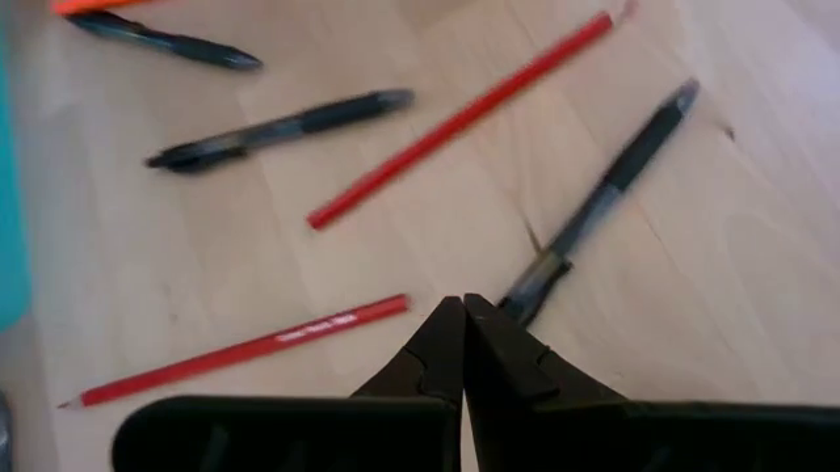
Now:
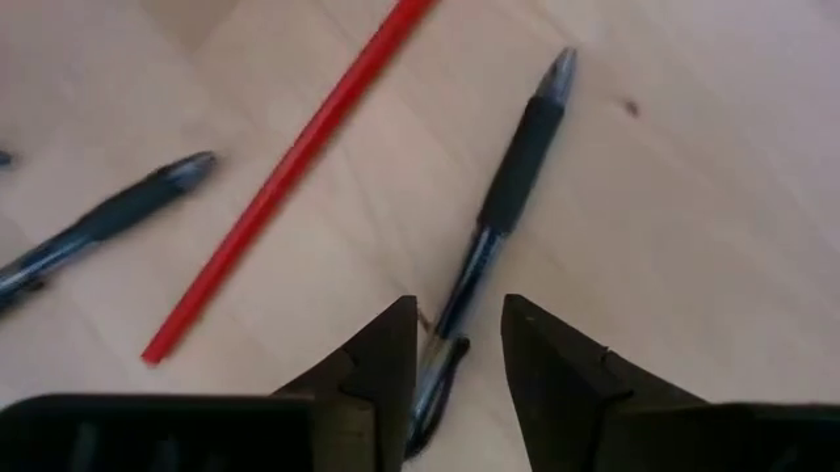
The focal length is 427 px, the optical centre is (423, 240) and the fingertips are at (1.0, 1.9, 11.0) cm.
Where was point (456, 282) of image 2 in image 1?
[570, 220]
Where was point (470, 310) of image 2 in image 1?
[577, 241]
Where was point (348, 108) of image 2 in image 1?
[520, 87]
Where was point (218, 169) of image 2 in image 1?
[409, 106]
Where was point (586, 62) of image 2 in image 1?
[703, 93]
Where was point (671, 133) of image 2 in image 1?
[756, 156]
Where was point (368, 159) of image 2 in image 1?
[525, 124]
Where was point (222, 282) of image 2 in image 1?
[381, 186]
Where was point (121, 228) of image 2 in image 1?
[325, 128]
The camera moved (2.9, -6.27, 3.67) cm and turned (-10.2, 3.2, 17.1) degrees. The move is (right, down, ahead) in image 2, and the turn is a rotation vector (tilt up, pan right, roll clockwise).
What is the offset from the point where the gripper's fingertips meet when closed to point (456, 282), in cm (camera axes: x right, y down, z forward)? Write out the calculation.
Same point in image 1: (570, 220)
Lens distortion: small
With the camera's turn undone = (570, 220) rotated by (10.2, -3.2, -17.1) degrees = (525, 104)
Disparity in y = 104 - 282 = -178 px
Pixels from centre = 104 - 240 = -136 px
Depth = (focal length × move down - pixels from centre × move ahead) / disparity = (427 × (-6.27) - (-136) × 3.67) / (-178) = (-2677.29 - (-499.12)) / (-178) = -2178.17 / (-178) = 12.2 cm
Right of the camera = (x - centre x) × depth / focal length = (456 - 423) × 12.2 / 427 = 0.9 cm
Down from the camera = (y - centre y) × depth / focal length = (282 - 240) × 12.2 / 427 = 1.2 cm
Offset = (right, down, depth) - fingertips = (0.9, 1.2, 12.2) - (1.0, 1.9, 11.0) = (-0.1, -0.7, 1.2) cm
Would the fingertips close on that exact spot? maybe
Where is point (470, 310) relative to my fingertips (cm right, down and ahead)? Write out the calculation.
Same point in image 1: (577, 241)
Lens distortion: small
With the camera's turn undone = (577, 241) rotated by (10.2, -3.2, -17.1) degrees = (536, 123)
Disparity in y = 123 - 310 = -187 px
Pixels from centre = 123 - 240 = -117 px
Depth = (focal length × move down - pixels from centre × move ahead) / disparity = (427 × (-6.27) - (-117) × 3.67) / (-187) = (-2677.29 - (-429.39)) / (-187) = -2247.9 / (-187) = 12.0 cm
Right of the camera = (x - centre x) × depth / focal length = (470 - 423) × 12.0 / 427 = 1.3 cm
Down from the camera = (y - centre y) × depth / focal length = (310 - 240) × 12.0 / 427 = 2.0 cm
Offset = (right, down, depth) - fingertips = (1.3, 2.0, 12.0) - (1.0, 1.9, 11.0) = (0.3, 0.1, 1.0) cm
Would the fingertips close on that exact spot? maybe
